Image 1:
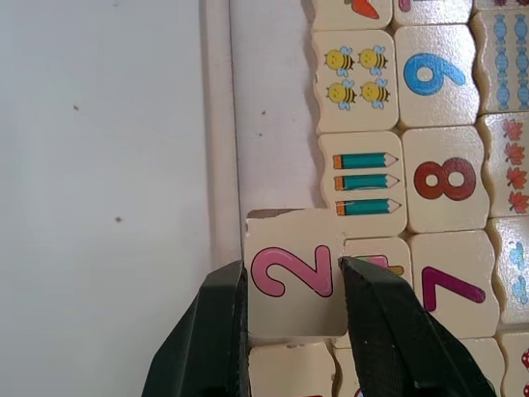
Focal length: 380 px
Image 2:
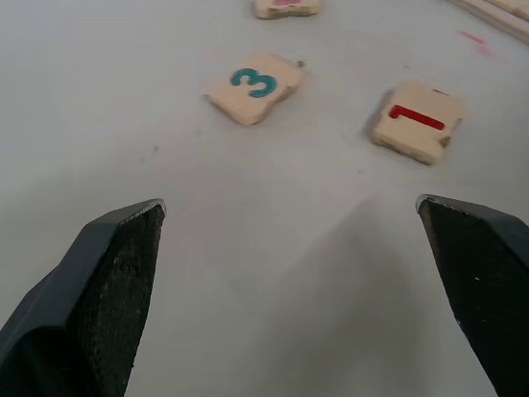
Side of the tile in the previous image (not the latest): right.
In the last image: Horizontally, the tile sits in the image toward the right.
